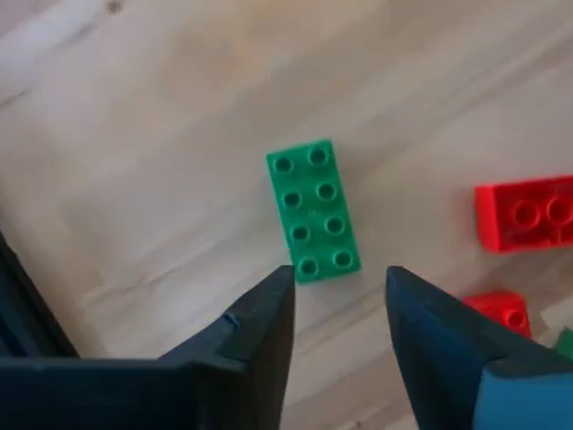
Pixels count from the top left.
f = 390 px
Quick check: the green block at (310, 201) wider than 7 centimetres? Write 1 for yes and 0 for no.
0

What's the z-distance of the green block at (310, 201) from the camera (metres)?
approx. 0.178 metres

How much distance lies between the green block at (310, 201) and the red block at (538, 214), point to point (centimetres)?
approx. 10.3 centimetres

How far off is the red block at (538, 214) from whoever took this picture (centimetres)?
approx. 17.4 centimetres

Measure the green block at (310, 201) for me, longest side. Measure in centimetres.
approx. 6.2 centimetres

